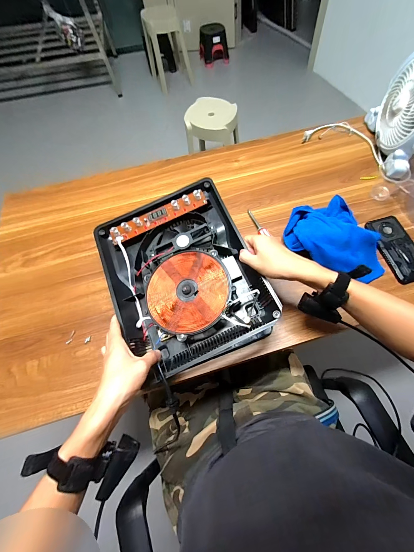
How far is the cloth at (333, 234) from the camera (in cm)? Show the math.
Opposite edges: (286, 224), (384, 271)
True span ~ 24.4 cm
Apparent span = sqrt((384 - 286)**2 + (271 - 224)**2) = 109 px
Focal length ~ 240 px
Distance = focal length * true span / apparent span = 240 * 24.4 / 109 = 53.7 cm
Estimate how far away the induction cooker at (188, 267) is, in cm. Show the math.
Opposite edges: (150, 202), (220, 356)
True span ~ 32.7 cm
Apparent span = sqrt((220 - 150)**2 + (356 - 202)**2) = 169 px
Distance = focal length * true span / apparent span = 240 * 32.7 / 169 = 46.4 cm
